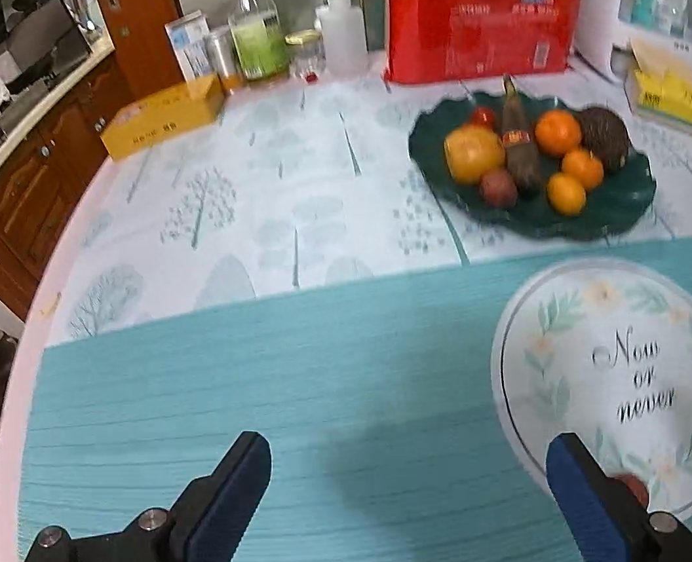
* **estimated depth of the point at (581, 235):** 29.3 centimetres
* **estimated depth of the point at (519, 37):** 44.2 centimetres
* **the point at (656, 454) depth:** 17.5 centimetres
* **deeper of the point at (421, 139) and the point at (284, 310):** The point at (421, 139)
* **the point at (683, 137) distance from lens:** 37.9 centimetres
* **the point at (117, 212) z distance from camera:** 43.6 centimetres
